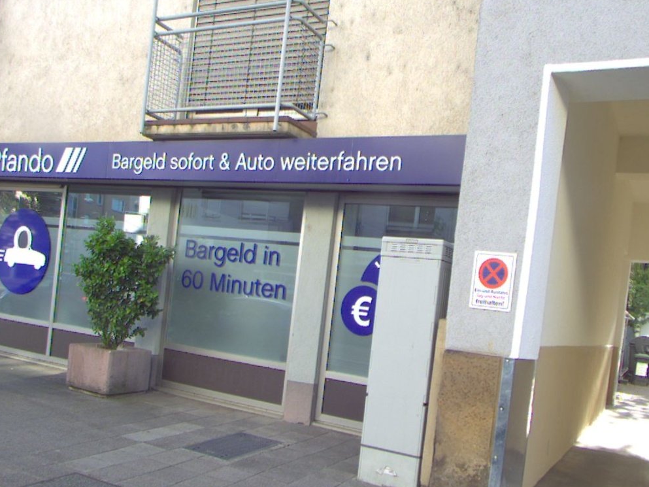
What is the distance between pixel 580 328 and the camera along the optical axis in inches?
287

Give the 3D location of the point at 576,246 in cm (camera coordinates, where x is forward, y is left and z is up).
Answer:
(641, -249, -4)

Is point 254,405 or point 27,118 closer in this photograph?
point 254,405

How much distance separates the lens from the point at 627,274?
1374 centimetres

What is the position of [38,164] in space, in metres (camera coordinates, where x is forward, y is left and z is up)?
(8.52, 3.71, 0.97)

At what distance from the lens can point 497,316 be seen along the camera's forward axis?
4.57 metres

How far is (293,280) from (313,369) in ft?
3.19

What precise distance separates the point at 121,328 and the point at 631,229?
1071cm

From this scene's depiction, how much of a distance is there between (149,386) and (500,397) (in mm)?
4592

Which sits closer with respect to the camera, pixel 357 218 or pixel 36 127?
pixel 357 218

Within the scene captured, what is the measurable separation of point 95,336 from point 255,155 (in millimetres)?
3447

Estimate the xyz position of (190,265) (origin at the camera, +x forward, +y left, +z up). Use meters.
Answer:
(8.21, 1.70, -0.28)

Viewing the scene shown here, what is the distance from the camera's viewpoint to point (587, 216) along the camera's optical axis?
6945mm

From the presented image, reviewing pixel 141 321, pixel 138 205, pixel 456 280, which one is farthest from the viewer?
pixel 138 205

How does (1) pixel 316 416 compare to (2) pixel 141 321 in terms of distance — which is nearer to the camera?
(1) pixel 316 416

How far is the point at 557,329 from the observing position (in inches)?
229

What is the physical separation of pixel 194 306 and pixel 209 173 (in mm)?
1876

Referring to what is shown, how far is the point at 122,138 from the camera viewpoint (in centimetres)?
854

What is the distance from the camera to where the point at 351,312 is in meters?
6.78

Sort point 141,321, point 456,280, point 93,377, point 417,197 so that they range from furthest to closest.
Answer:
point 141,321 > point 93,377 > point 417,197 > point 456,280

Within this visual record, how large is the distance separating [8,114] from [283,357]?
5.77 meters

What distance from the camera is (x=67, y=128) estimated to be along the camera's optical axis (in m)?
9.05

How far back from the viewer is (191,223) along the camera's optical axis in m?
8.29
